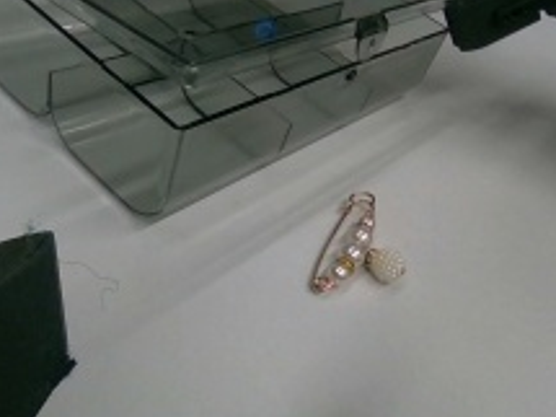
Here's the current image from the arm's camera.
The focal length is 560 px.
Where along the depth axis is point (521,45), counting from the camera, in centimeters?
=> roughly 43.5 cm
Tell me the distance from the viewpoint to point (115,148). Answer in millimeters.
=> roughly 184 mm
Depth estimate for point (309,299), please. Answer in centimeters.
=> roughly 18.5 cm
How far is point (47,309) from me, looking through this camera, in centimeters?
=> roughly 7.9 cm
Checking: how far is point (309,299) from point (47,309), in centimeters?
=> roughly 11.5 cm
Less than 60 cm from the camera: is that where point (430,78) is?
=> yes
